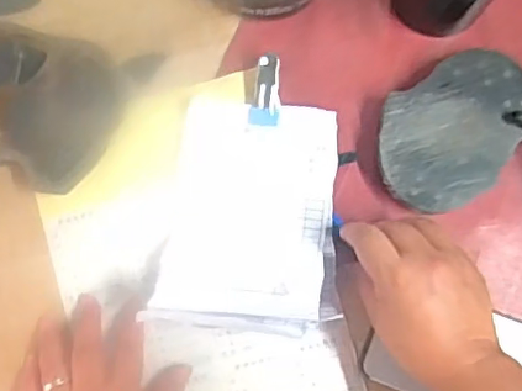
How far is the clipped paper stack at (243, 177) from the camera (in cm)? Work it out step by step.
Edges: (266, 55), (266, 329)
Physical span ≈ 20.4 cm
Apparent span = 329 - 55 = 274 px
Focal length ≈ 690 px
Depth = focal length · physical span / apparent span = 690 · 20.4 / 274 = 51.4 cm
